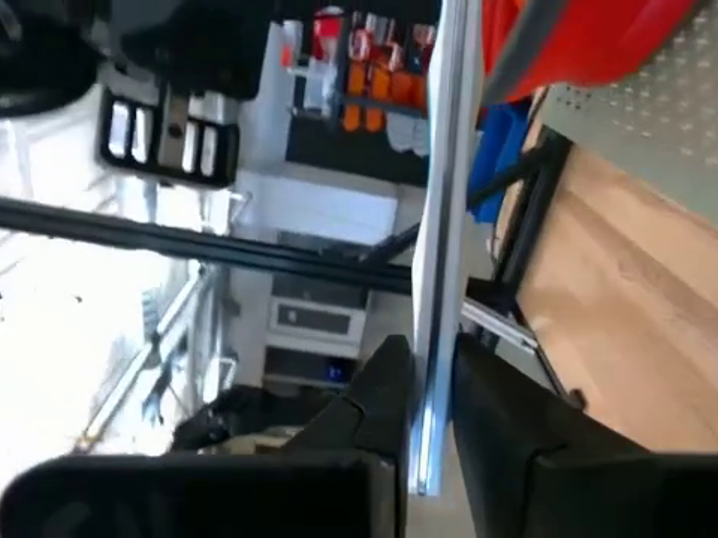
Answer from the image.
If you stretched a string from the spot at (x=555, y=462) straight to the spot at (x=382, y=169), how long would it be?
about 4.74m
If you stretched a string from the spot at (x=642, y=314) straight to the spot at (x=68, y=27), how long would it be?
about 0.46m
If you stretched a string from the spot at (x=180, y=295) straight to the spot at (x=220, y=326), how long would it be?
about 0.66m
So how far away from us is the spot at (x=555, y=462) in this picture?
about 0.05m
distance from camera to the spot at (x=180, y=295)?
about 5.14m
